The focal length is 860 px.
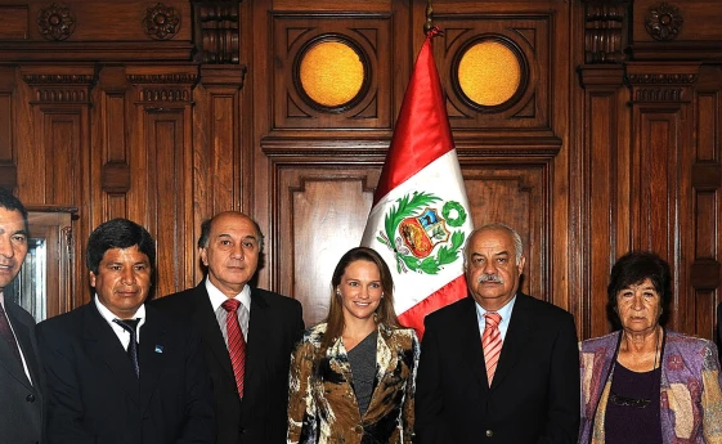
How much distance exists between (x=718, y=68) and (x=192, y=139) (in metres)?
2.77

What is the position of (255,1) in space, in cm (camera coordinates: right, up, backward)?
(-55, 115, -458)

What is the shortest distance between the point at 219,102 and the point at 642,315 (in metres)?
2.50

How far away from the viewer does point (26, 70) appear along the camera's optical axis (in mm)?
4521

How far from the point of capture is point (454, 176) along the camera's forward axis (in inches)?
166

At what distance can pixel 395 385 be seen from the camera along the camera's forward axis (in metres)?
3.04

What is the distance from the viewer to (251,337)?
127 inches

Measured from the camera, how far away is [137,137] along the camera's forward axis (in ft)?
14.8

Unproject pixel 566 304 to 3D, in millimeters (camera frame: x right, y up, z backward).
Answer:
(1085, -433, -4465)

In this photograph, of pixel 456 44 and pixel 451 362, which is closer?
pixel 451 362

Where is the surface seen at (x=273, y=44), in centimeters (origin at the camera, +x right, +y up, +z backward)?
(-46, 93, -458)

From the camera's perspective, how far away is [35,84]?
452cm

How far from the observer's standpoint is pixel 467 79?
4.57 meters

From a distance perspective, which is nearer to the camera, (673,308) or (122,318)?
(122,318)

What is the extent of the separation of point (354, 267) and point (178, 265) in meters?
1.61

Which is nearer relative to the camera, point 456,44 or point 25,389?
point 25,389

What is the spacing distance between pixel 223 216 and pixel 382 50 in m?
1.65

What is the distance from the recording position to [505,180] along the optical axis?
14.9 feet

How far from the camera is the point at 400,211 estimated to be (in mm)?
4181

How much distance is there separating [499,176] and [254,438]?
209 cm

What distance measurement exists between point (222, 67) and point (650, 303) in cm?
254
